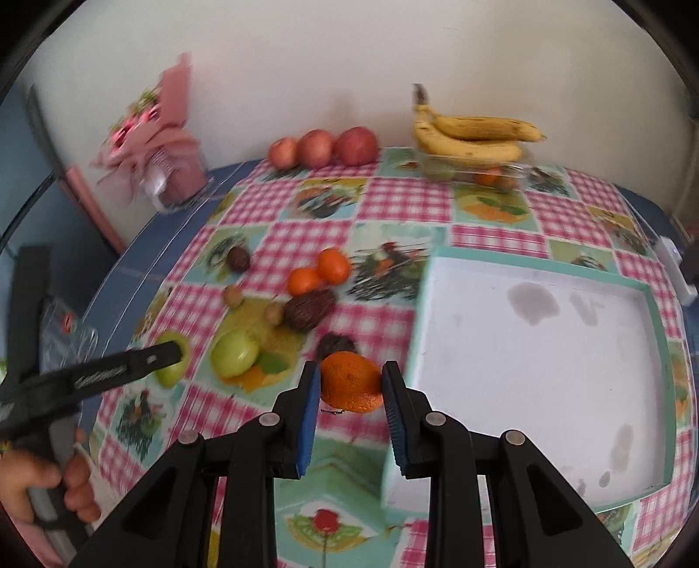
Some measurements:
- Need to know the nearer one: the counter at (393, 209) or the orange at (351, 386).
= orange
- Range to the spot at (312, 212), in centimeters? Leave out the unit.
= 36.7
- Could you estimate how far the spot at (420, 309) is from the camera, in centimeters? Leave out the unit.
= 21.5
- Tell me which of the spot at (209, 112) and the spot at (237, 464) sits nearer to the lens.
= spot at (237, 464)
